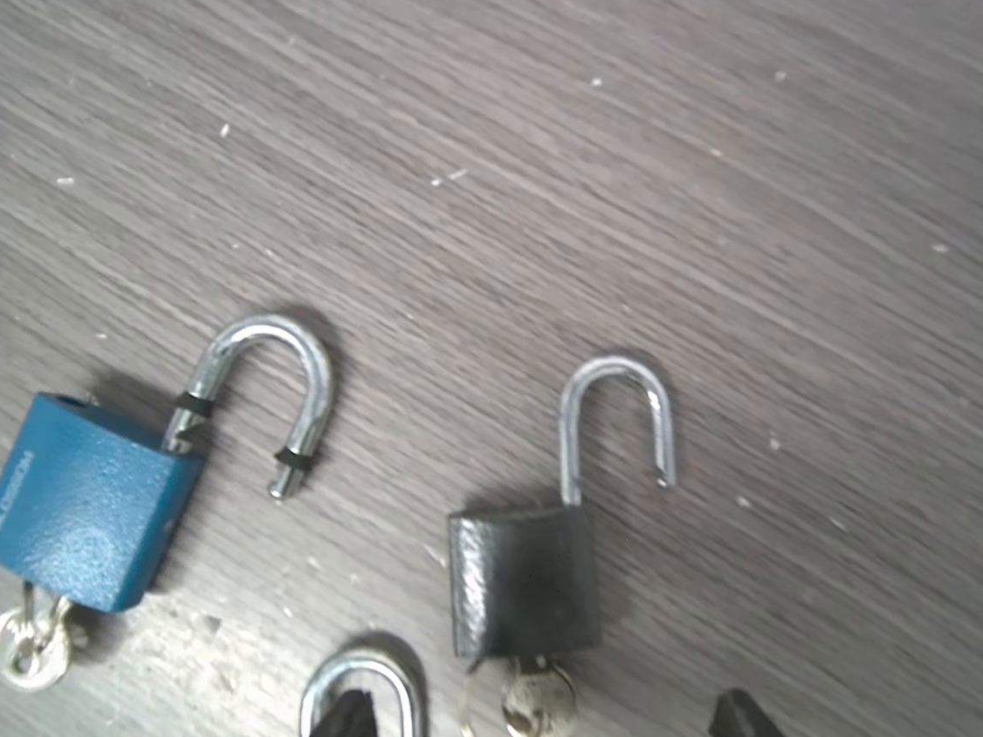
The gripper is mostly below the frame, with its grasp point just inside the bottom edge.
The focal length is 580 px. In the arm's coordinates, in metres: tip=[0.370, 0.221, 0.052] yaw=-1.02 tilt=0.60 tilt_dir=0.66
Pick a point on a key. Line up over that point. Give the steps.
Key: pixel (26, 658)
Going straight down, the gripper lands at: (550, 663)
Offset right in the picture: about -0.118 m
Offset up in the picture: about 0.000 m
Picture right, in the arm's axes = (cos(yaw), sin(yaw)) = (cos(-1.02), sin(-1.02)) = (0.523, -0.852)
Picture up, in the arm's axes = (-sin(yaw), cos(yaw)) = (0.852, 0.523)
Move = offset right * picture right + offset up * picture up = -0.118 * (0.523, -0.852) + 0.000 * (0.852, 0.523) = (-0.062, 0.101) m
Target = tip + move = (0.370, 0.221) + (-0.062, 0.101) = (0.308, 0.322) m
Length of the move = sqrt((-0.062)^2 + 0.101^2) = 0.119 m
Lined up before the move (within 0.02 m)? 0.119 >= 0.02, so no
